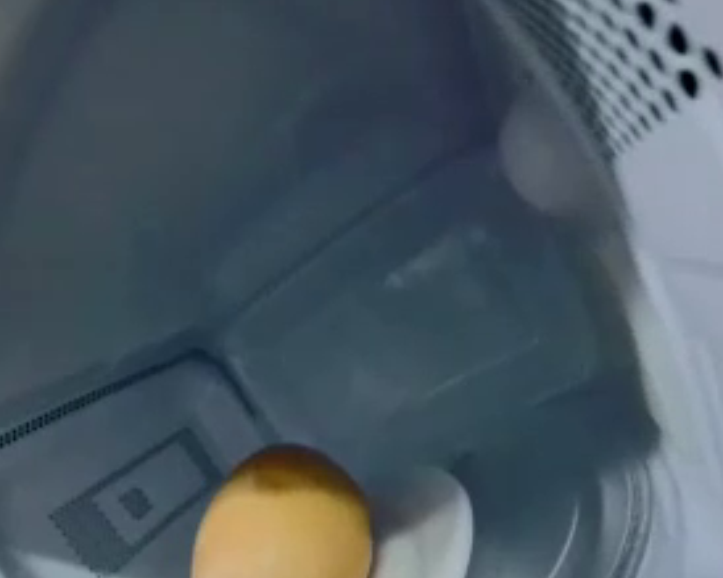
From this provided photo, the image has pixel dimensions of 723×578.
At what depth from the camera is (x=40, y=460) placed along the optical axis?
17.4 cm

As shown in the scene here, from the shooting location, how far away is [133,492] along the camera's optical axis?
21.3cm

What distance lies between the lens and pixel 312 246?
264 mm

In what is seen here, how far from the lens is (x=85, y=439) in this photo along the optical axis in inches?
7.99

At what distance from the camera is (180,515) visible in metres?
0.228

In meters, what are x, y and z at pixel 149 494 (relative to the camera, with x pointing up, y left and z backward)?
(-0.122, 0.142, -0.220)

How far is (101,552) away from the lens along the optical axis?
0.579 feet

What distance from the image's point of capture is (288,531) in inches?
4.13

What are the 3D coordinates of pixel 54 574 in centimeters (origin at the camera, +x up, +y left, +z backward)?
(-13.6, 17.4, -15.2)

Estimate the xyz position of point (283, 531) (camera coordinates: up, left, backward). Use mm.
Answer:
(-72, 26, -105)

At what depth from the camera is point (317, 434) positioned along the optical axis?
0.291 m

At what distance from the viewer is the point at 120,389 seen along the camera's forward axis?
23.6 cm
